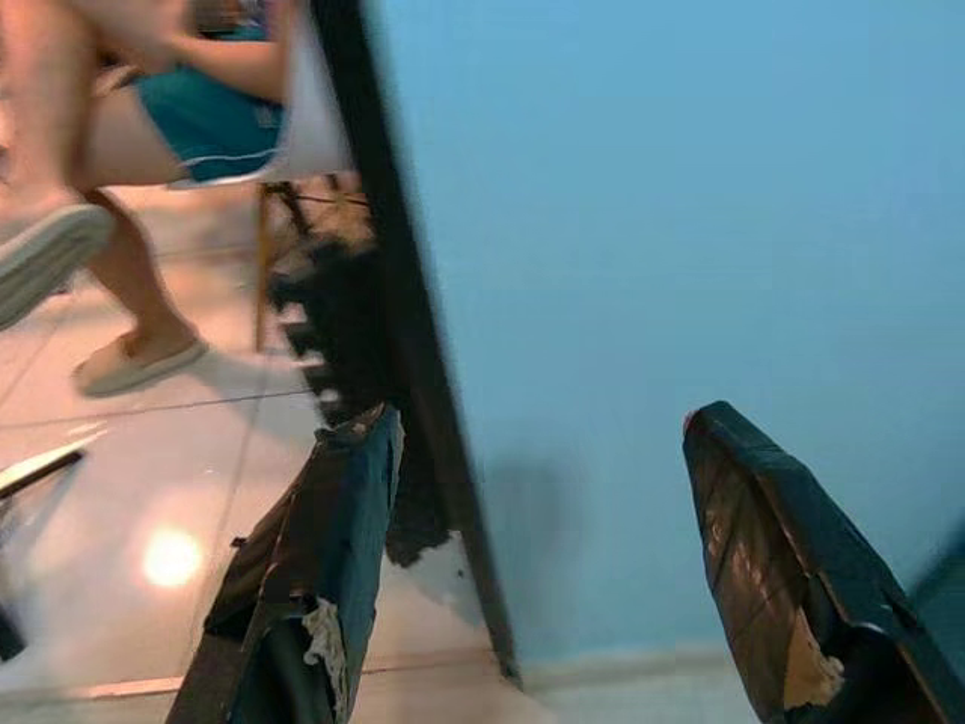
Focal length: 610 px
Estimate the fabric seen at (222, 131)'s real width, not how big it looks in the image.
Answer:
0.129 metres.
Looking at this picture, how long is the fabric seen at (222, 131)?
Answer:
0.207 metres.
